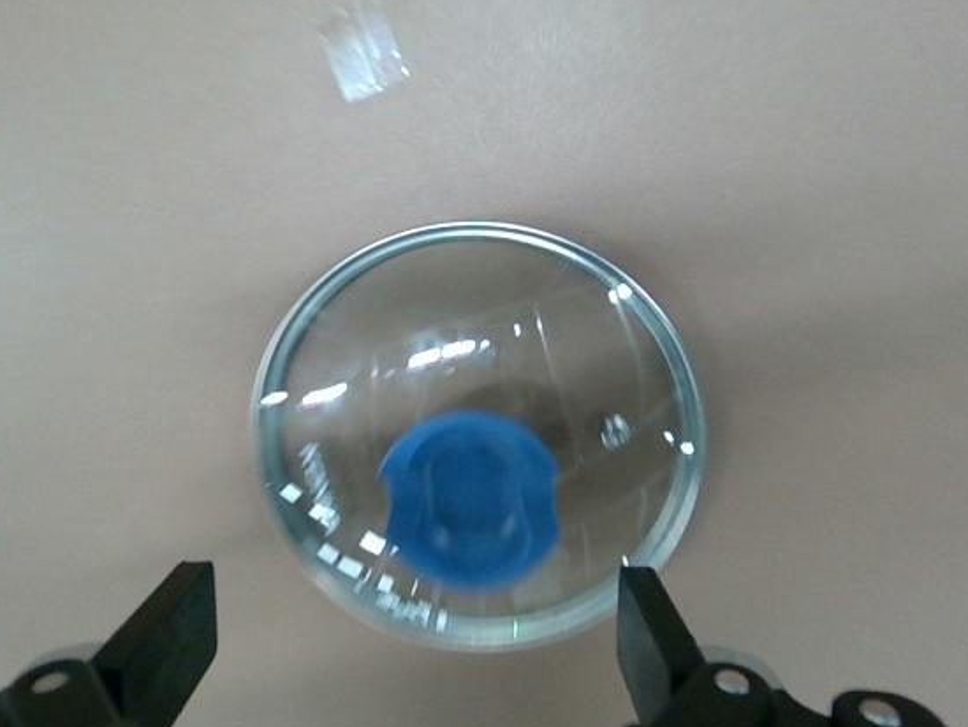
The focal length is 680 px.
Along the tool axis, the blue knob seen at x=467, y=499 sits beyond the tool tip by 53 millimetres.
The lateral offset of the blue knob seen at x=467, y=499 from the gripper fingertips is 12 millimetres to the right.
